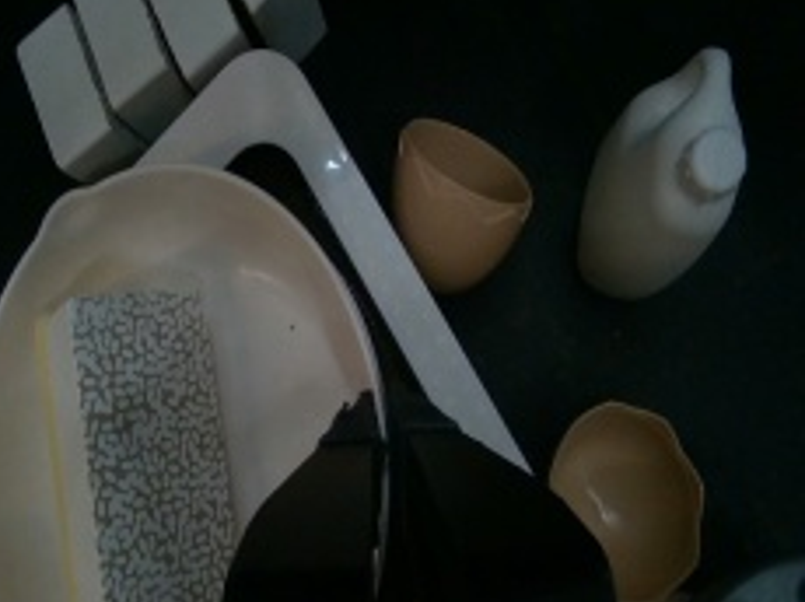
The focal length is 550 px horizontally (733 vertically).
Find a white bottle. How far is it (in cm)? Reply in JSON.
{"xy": [670, 162], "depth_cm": 14.3}
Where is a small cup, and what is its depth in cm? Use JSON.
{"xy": [460, 197], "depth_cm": 17.7}
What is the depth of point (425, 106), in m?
0.228
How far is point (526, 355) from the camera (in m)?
0.208
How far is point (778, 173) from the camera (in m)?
0.203
